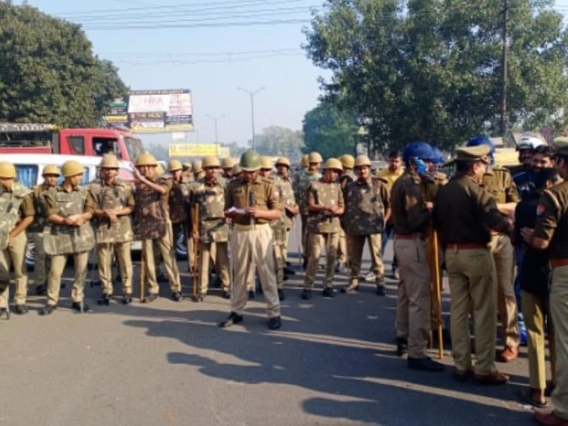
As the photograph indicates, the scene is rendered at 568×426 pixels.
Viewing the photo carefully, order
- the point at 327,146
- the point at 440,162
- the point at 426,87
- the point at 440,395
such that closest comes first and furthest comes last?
the point at 440,395, the point at 440,162, the point at 426,87, the point at 327,146

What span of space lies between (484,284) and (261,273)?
8.62 ft

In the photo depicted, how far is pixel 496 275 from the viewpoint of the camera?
5.05 meters

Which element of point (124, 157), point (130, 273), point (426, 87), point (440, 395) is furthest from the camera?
point (426, 87)

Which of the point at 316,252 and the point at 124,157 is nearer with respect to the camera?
the point at 316,252

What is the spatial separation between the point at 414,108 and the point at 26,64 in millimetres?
17677

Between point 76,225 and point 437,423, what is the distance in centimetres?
511

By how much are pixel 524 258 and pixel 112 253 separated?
585 cm

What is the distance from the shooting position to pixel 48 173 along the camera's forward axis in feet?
24.3

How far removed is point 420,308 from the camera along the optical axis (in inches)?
201

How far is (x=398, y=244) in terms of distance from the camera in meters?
5.27

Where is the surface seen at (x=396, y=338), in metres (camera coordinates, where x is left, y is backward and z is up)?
(-1.12, -5.76, -1.24)

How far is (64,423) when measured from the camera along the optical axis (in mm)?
4204

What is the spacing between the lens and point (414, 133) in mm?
22075

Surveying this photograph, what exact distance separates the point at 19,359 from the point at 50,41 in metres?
25.9

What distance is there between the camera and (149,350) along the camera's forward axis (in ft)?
19.0

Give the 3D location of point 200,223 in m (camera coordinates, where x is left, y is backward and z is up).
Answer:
(1.16, -8.11, -0.15)

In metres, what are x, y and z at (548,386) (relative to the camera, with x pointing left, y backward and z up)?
(-2.09, -4.57, -1.38)

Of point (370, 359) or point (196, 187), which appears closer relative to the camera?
point (370, 359)

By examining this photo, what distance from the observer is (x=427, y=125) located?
21.9 metres

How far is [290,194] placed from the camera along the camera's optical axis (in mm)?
9163

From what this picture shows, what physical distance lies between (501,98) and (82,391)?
1907 centimetres

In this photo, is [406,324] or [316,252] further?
[316,252]
